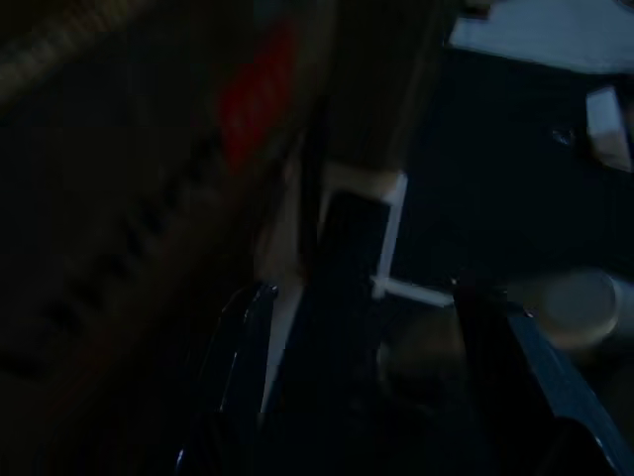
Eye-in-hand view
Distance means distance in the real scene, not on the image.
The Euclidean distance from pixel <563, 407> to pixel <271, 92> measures 0.327m.
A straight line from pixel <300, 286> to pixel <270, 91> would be 0.759m long.
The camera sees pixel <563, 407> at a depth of 0.065m.
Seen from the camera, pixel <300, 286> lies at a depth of 1.058m.
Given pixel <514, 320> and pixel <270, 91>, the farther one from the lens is pixel <270, 91>.
